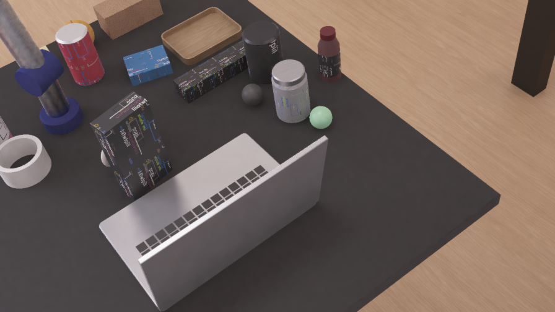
Give me the depth of the tray @ [201, 35]. [metres] Format: JSON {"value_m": 1.48}
Looking at this photo, what's the depth of the box @ [126, 15], in metres? Format: JSON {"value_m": 1.49}
Is the spot at pixel [214, 65] nearer the camera than the spot at pixel [165, 288] is? Format: JSON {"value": false}
Checking: how far is the spot at pixel [46, 75] from my camera right now, in metres? Format: JSON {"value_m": 1.22}
Determine whether the spot at pixel [244, 98] or the spot at pixel [554, 39] is closer to the camera. Format: JSON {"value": "spot at pixel [244, 98]"}
Is distance camera to the spot at pixel [432, 99] smaller than 6 meters? Format: JSON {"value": true}
Distance from the tray @ [201, 35] to the spot at pixel [432, 99], in metres? Format: JSON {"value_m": 1.31}
